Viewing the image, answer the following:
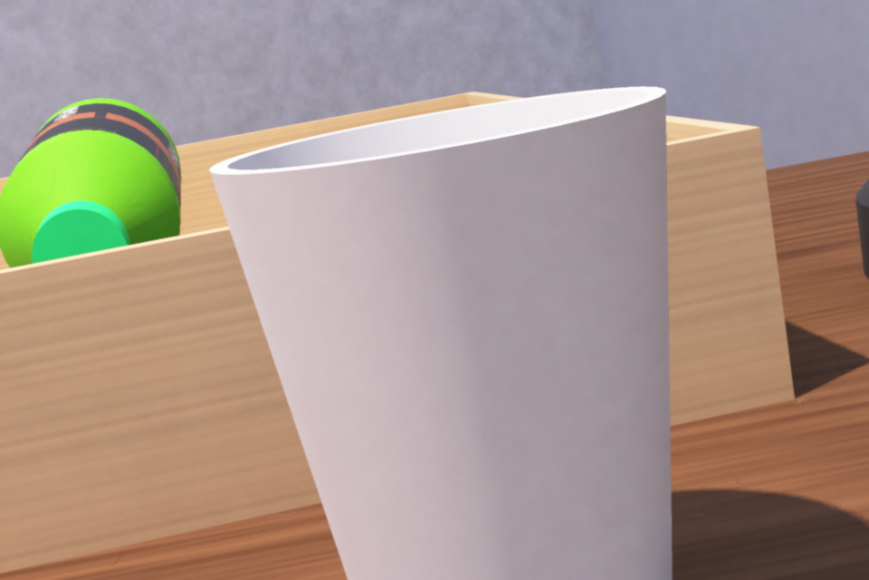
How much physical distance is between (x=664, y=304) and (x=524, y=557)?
0.165 feet

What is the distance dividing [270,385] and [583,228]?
0.511 ft

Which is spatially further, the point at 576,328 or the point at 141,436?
the point at 141,436

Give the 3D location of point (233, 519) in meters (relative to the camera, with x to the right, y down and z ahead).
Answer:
(-0.052, 0.059, 0.364)

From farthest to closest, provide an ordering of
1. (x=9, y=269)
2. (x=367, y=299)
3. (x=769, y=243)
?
(x=769, y=243) > (x=9, y=269) > (x=367, y=299)

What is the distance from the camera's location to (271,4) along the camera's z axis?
3818mm

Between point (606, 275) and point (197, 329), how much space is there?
0.15 metres

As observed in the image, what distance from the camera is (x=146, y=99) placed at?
3.67 m

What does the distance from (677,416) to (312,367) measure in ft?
0.56

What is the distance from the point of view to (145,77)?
366.9 cm

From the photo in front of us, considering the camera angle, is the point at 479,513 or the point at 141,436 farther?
the point at 141,436

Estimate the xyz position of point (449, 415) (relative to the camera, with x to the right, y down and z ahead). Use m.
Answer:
(0.002, 0.020, 0.226)

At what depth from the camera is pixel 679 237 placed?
371mm

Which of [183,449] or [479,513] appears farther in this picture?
[183,449]

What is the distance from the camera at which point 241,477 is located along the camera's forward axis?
0.36 m

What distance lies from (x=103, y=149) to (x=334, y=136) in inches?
8.56

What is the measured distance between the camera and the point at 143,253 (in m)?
0.35

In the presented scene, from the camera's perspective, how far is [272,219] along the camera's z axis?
0.745ft

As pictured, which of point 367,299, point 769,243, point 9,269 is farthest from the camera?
point 769,243

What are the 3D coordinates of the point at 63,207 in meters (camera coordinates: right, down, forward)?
(-0.119, -0.026, 0.451)

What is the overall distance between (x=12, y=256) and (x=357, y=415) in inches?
11.24

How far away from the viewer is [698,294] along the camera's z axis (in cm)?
37.5

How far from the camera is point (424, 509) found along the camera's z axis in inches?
9.17
